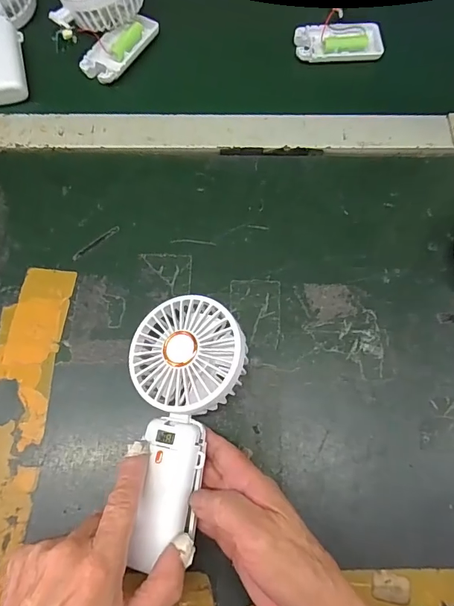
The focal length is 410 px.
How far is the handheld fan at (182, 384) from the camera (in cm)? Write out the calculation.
Edge pixels: (155, 307), (152, 569)
Physical size ≈ 18.7 cm
Size in the image = √((155 - 152)² + (569 - 307)²) = 262 px
Distance from the camera = focal length · physical size / size in the image = 410 · 18.7 / 262 = 29.3 cm
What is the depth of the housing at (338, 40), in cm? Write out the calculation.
Edge pixels: (294, 44), (383, 41)
Physical size ≈ 10.0 cm
Size in the image = √((383 - 294)² + (44 - 41)²) = 89 px
Distance from the camera = focal length · physical size / size in the image = 410 · 10.0 / 89 = 46.1 cm
